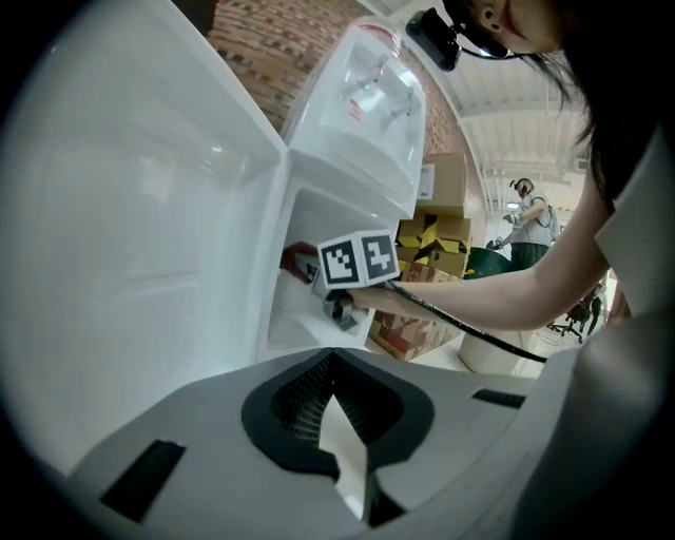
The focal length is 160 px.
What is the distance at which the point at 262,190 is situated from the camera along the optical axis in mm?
167

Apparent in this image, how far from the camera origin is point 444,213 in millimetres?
530

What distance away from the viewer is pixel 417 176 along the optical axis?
0.316 meters

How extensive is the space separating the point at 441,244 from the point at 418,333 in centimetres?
35.0

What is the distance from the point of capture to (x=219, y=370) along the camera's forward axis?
0.577ft

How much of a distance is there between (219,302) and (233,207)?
11.6 cm

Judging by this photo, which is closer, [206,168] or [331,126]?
[206,168]

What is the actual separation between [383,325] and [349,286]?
41.3 centimetres

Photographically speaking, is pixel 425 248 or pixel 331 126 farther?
pixel 425 248

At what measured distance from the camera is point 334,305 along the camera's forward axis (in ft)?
0.810

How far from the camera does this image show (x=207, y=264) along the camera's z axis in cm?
14.9

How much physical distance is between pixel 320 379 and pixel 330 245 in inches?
5.58

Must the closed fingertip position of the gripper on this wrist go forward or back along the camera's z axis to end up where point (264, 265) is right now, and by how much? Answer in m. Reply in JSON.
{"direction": "forward", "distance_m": 0.083}

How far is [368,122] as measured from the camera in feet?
0.787

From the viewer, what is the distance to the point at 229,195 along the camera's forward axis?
0.492ft

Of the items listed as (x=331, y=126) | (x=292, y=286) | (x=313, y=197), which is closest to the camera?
(x=331, y=126)

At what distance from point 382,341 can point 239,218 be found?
0.542 meters

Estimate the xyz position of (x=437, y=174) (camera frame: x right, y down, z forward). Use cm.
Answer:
(37.9, -35.6, 50.3)

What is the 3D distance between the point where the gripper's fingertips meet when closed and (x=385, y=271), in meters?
0.102

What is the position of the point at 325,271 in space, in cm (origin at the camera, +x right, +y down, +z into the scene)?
(-1.7, 0.6, 20.3)

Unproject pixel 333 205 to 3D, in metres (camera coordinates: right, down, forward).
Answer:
(-0.008, -0.112, 0.277)

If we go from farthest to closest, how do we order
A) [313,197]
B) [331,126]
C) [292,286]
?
1. [292,286]
2. [313,197]
3. [331,126]

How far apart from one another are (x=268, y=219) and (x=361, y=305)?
18.2 cm

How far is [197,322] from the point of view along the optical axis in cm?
14.8

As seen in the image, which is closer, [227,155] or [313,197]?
[227,155]

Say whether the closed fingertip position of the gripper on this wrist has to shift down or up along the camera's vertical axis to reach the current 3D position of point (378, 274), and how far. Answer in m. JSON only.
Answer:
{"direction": "up", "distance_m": 0.044}

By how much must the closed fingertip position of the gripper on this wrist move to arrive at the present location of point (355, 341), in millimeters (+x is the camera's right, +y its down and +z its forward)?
(37, 137, 273)
